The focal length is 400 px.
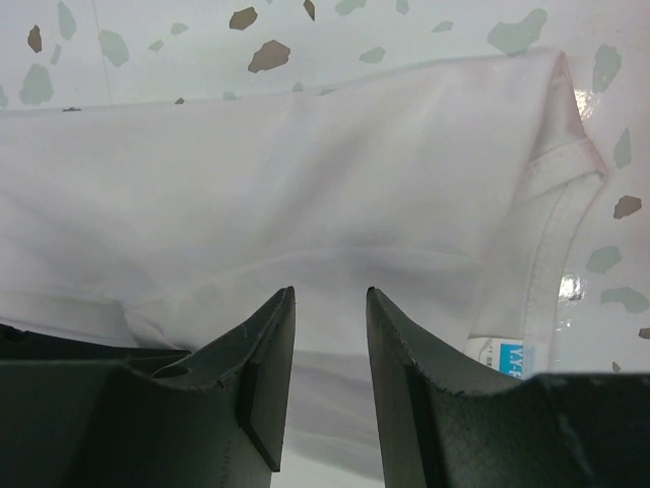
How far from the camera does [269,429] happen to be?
0.299 feet

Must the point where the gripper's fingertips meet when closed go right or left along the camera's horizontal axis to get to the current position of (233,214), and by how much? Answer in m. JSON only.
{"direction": "left", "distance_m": 0.048}

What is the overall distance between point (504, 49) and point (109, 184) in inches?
7.92

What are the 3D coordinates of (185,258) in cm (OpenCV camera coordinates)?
(-7.8, 0.4, 21.1)

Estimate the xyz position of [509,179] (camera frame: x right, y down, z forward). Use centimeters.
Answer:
(7.6, -3.0, 17.1)

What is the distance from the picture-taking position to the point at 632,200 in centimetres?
16.4

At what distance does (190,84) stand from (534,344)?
0.20m

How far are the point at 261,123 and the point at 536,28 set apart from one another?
0.400ft

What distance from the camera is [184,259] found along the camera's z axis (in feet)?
0.69

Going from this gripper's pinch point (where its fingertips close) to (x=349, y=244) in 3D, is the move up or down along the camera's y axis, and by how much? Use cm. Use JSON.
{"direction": "up", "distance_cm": 2.1}

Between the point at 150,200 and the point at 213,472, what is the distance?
0.579 ft

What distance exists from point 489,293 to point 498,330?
19mm

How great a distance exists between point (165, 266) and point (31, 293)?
0.10 m

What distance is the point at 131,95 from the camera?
19.9cm

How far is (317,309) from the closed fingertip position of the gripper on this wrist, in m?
0.06

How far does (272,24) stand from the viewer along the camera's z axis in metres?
0.18

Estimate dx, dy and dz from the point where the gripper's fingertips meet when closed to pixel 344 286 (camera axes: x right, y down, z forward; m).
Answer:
(0.007, 0.000, 0.049)

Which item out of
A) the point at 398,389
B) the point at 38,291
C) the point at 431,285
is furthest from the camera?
the point at 38,291

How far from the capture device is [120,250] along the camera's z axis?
0.713 feet

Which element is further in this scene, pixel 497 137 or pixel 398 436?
pixel 497 137

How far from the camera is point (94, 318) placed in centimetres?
23.7

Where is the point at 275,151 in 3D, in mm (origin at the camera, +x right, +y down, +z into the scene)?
(-27, -46, 188)

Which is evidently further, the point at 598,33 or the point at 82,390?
the point at 598,33

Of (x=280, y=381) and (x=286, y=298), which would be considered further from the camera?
(x=286, y=298)

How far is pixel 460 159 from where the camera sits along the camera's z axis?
17.2cm

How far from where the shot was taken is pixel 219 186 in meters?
0.20

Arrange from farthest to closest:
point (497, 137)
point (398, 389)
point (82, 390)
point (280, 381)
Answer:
point (497, 137) → point (280, 381) → point (398, 389) → point (82, 390)
